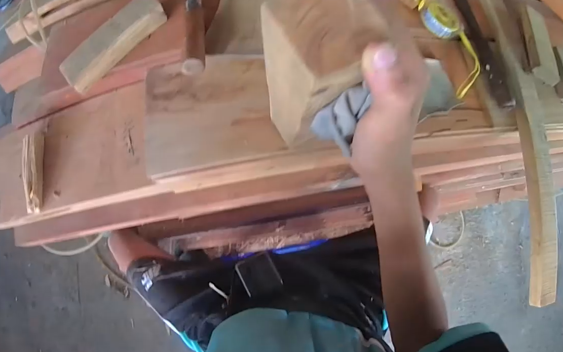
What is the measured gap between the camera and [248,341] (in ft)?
0.818

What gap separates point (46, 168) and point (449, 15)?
0.666 m

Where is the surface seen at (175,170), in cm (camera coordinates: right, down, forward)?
(-13.3, -0.8, 37.7)

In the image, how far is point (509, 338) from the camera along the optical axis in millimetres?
968

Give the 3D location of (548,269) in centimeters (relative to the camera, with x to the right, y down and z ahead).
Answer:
(39.8, 12.6, 32.1)

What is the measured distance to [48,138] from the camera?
1.324 feet

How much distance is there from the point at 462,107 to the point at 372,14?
35.0 cm

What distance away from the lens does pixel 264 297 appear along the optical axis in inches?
14.94

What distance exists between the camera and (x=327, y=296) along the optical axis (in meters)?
0.403

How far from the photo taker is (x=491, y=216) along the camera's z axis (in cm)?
105.4

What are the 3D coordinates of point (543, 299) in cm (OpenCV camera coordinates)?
(39.2, 17.2, 31.3)

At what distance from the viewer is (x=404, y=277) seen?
0.231 metres

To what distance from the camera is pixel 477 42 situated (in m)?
0.410

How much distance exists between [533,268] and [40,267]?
1497 millimetres

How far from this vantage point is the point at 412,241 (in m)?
0.213

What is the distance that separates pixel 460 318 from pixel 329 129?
1.203m
